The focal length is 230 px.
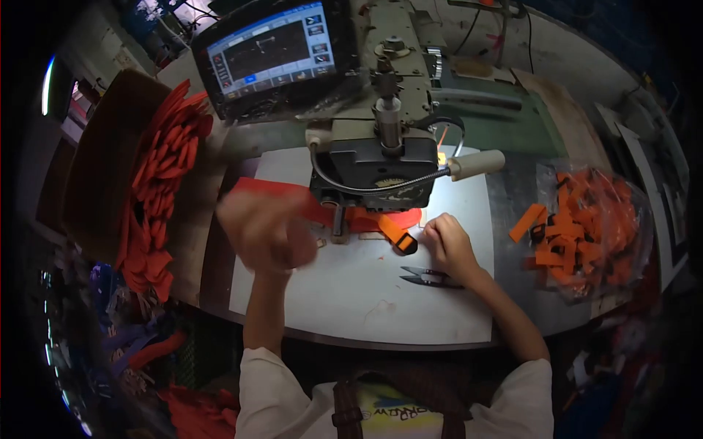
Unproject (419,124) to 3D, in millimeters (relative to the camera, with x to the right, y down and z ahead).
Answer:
(58, -96, 202)

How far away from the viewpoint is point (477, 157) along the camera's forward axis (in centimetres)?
19.1

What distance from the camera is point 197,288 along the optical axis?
44.5cm

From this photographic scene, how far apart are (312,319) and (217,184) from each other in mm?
448

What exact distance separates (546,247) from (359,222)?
0.383m

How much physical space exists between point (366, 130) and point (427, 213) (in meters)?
0.244

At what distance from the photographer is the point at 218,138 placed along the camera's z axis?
613 mm

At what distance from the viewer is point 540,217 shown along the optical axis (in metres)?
0.360

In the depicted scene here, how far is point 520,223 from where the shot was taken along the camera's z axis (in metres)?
0.376

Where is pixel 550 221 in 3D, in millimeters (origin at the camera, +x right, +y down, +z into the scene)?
(403, -1, 352)

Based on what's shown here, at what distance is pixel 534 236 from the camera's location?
353 millimetres

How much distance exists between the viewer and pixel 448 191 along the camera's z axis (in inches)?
16.39

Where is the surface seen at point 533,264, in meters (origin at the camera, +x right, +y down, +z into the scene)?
(0.332, 0.082, 0.332)

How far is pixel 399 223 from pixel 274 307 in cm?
25.3

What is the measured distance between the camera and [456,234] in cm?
32.4

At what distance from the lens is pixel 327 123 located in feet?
0.768

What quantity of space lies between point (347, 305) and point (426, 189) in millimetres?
251
